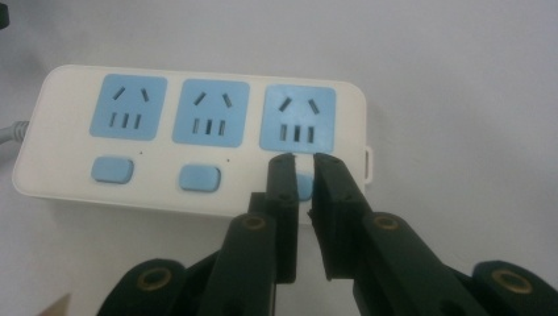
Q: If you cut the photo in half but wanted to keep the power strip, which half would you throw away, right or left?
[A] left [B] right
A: B
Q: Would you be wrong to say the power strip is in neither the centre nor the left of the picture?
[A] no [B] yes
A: B
